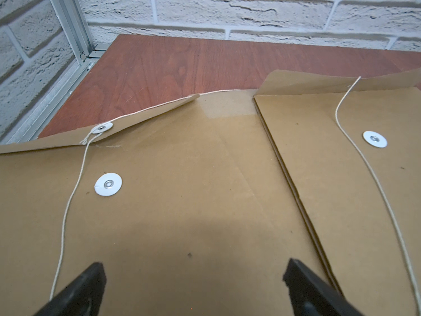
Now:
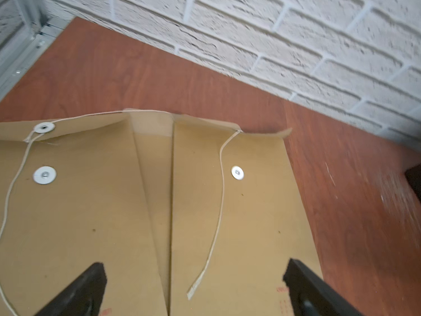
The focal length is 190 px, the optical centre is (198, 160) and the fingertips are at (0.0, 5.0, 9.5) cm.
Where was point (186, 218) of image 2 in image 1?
[333, 215]
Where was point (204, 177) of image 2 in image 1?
[328, 153]
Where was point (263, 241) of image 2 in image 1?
out of view
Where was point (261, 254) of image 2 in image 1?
out of view
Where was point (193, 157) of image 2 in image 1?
[298, 129]
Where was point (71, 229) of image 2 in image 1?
[155, 257]
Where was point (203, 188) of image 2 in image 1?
[335, 168]
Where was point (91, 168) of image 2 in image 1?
[164, 166]
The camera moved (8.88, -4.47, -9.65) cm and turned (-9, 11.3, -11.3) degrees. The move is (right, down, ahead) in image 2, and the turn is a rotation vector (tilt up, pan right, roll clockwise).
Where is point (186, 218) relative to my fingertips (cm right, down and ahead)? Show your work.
In image 1: (333, 215)
Lens distortion: small
Corrected for the turn = (333, 215) rotated by (9, -11.3, 11.3) degrees = (271, 198)
Disparity in x = 271 - 186 = 85 px
Pixels from centre = 271 - 198 = 73 px
Depth = (focal length × move right - pixels from centre × move ahead) / disparity = (190 × 8.88 - 73 × (-9.65)) / 85 = (1687.2 - (-704.45)) / 85 = 2391.65 / 85 = 28.1 cm
Right of the camera ≈ -1.7 cm
Down from the camera ≈ 8.0 cm
Offset = (right, down, depth) - fingertips = (-1.7, 8.0, 28.1) - (0.0, 5.0, 9.5) = (-1.7, 3.0, 18.6) cm
Would the fingertips close on that exact spot? no
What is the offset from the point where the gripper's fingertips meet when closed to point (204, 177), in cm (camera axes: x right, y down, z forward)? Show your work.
In image 1: (328, 153)
Lens distortion: small
Corrected for the turn = (328, 153) rotated by (9, -11.3, 11.3) degrees = (282, 145)
Disparity in x = 282 - 204 = 78 px
Pixels from centre = 282 - 198 = 84 px
Depth = (focal length × move right - pixels from centre × move ahead) / disparity = (190 × 8.88 - 84 × (-9.65)) / 78 = (1687.2 - (-810.6)) / 78 = 2497.8 / 78 = 32.0 cm
Right of the camera = (x - centre x) × depth / focal length = (204 - 198) × 32.0 / 190 = 1.0 cm
Down from the camera = (y - centre y) × depth / focal length = (177 - 160) × 32.0 / 190 = 2.9 cm
Offset = (right, down, depth) - fingertips = (1.0, 2.9, 32.0) - (0.0, 5.0, 9.5) = (1.0, -2.1, 22.5) cm
Would the fingertips close on that exact spot? no
